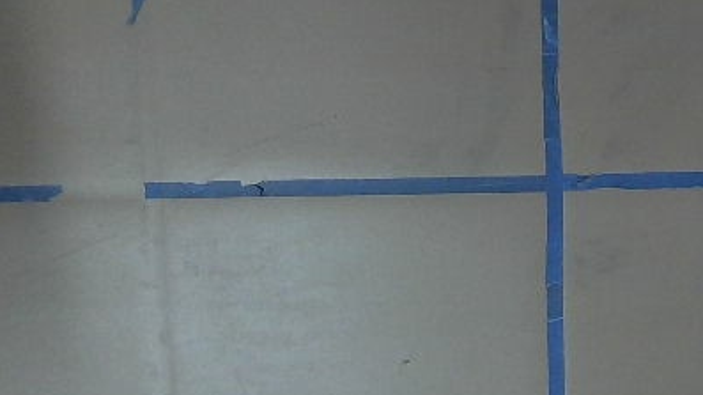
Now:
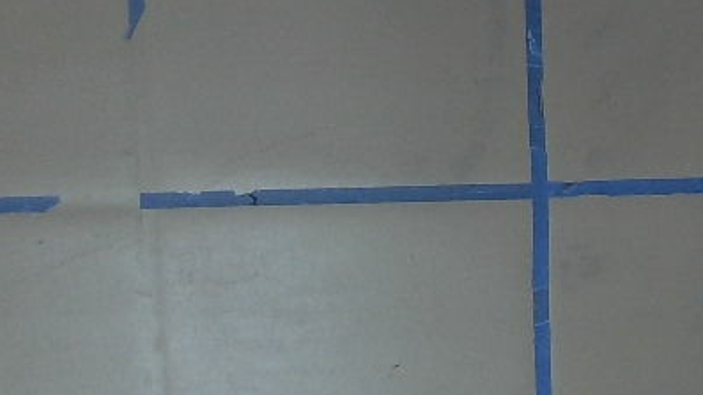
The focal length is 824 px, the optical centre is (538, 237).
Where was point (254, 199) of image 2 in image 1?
[260, 189]
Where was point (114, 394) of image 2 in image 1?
[119, 387]
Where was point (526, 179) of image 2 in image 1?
[541, 172]
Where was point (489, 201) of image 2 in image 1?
[502, 193]
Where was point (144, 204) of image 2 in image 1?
[148, 194]
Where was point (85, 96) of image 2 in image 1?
[88, 83]
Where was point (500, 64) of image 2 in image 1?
[514, 52]
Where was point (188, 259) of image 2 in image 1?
[194, 251]
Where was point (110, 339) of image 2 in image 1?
[115, 331]
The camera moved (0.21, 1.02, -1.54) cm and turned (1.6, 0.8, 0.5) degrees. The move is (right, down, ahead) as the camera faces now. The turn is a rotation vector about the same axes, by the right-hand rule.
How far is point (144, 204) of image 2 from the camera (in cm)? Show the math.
In image 1: (148, 194)
Lens distortion: small
Corrected for the turn = (148, 194) rotated by (-1.6, -0.8, -0.5) degrees = (134, 220)
Shift in y = 220 − 204 = 16 px
Pixels from centre = 220 − 237 = -17 px
Depth = (focal length × move down − pixels from centre × move ahead) / shift = (824 × 1.02 − (-17) × (-1.54)) / 16 = (840.48 − 26.18) / 16 = 814.3 / 16 = 50.9 cm
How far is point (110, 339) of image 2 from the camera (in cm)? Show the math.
In image 1: (115, 331)
Lens distortion: small
Corrected for the turn = (115, 331) rotated by (-1.6, -0.8, -0.5) degrees = (100, 359)
Shift in y = 359 − 339 = 20 px
Pixels from centre = 359 − 237 = 122 px
Depth = (focal length × move down − pixels from centre × move ahead) / shift = (824 × 1.02 − 122 × (-1.54)) / 20 = (840.48 − (-187.88)) / 20 = 1028.36 / 20 = 51.4 cm
